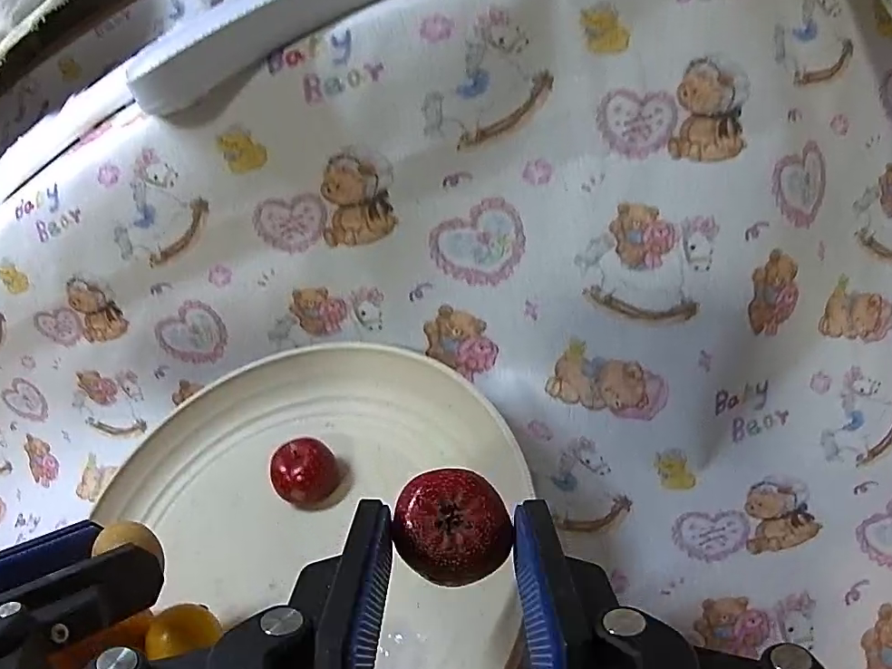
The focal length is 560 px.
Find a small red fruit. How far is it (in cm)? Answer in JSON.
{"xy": [304, 473], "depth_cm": 19.3}
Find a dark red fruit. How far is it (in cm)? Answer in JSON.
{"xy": [453, 528], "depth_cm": 11.6}
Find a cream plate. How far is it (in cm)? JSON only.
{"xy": [199, 432], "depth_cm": 23.2}
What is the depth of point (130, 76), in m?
0.143
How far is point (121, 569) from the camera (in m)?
0.120
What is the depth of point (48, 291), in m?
0.199
